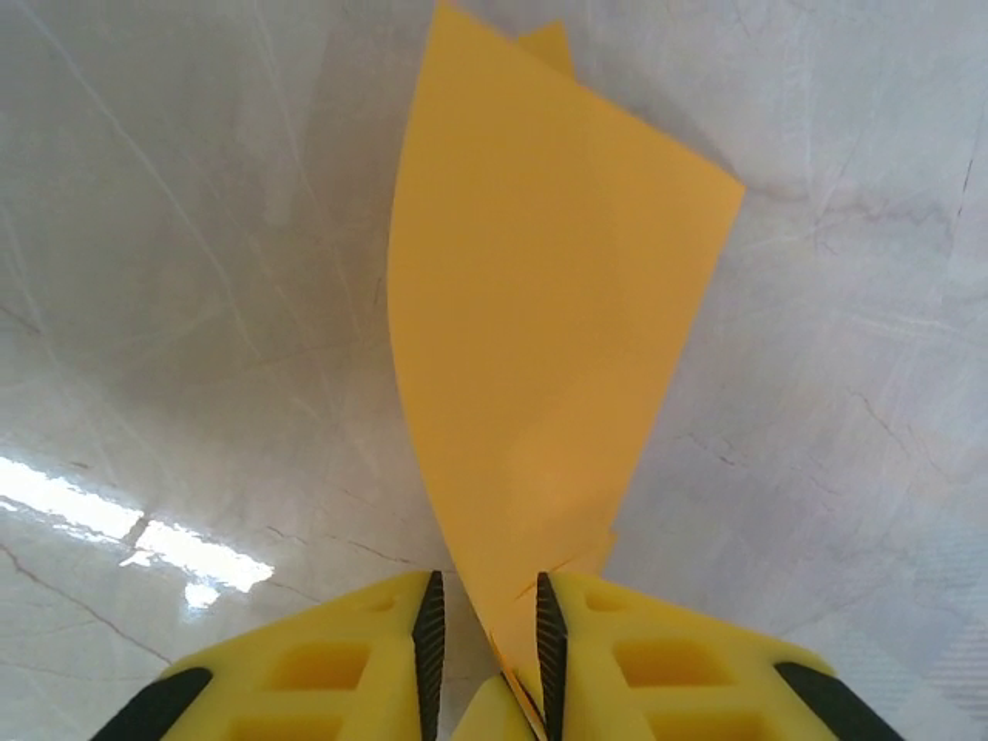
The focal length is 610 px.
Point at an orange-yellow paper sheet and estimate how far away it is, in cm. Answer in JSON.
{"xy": [561, 232], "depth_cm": 12.2}
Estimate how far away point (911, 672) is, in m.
0.358
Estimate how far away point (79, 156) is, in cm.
8.2
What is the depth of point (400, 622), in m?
0.072
